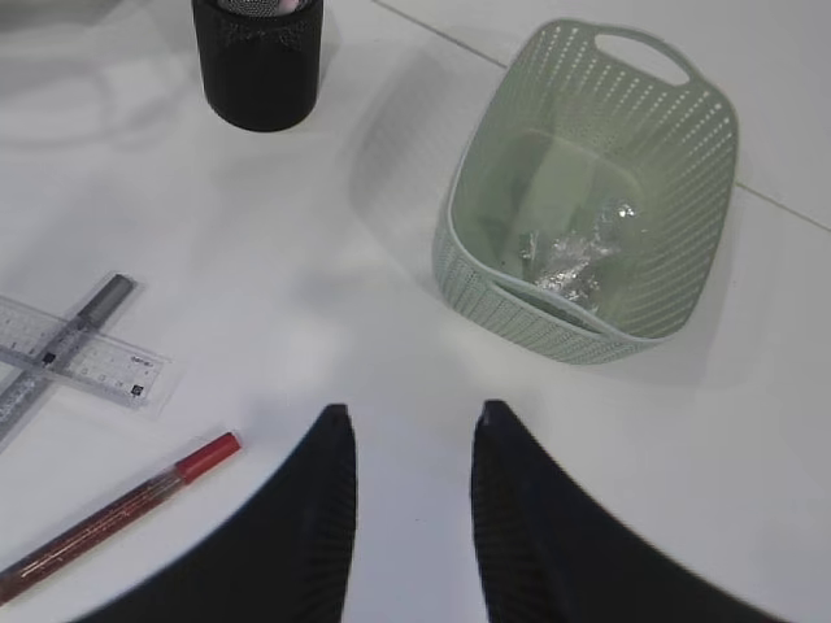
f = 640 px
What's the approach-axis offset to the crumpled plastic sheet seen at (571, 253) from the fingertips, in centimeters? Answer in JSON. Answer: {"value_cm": 27.6}
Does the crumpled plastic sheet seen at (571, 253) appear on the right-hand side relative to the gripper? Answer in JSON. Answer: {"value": true}
